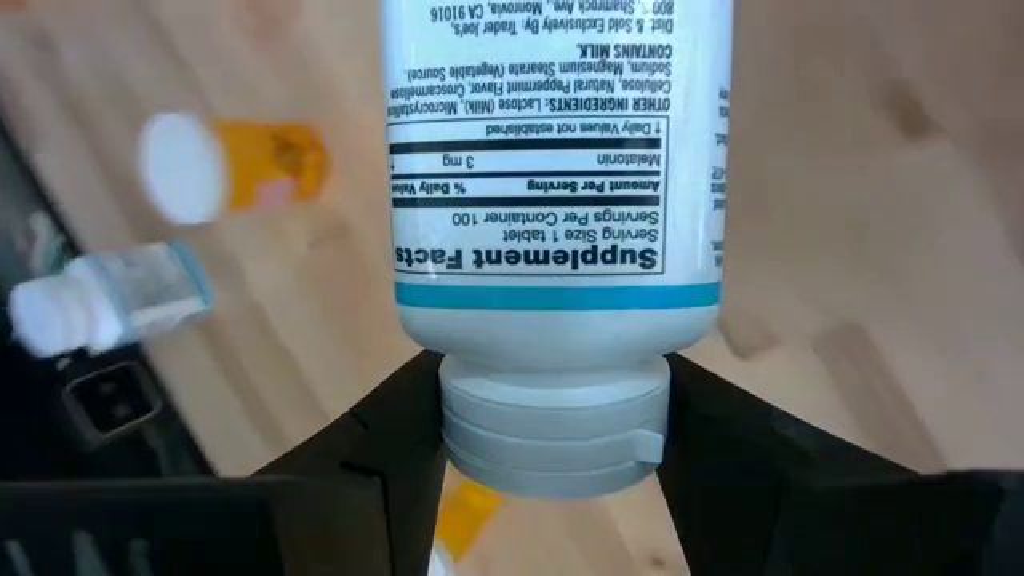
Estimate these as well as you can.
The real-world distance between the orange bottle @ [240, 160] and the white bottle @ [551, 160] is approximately 7 inches.
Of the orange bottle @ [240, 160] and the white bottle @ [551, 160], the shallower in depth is the white bottle.
